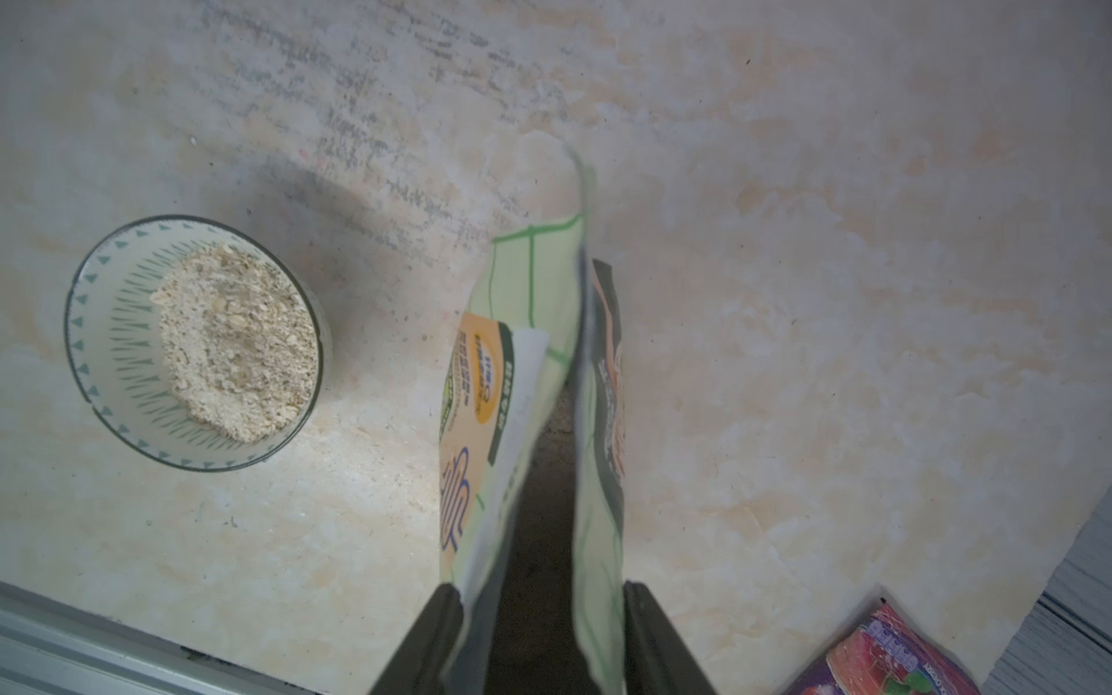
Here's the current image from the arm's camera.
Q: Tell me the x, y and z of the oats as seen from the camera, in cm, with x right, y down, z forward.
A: (-16.1, -1.1, 20.0)
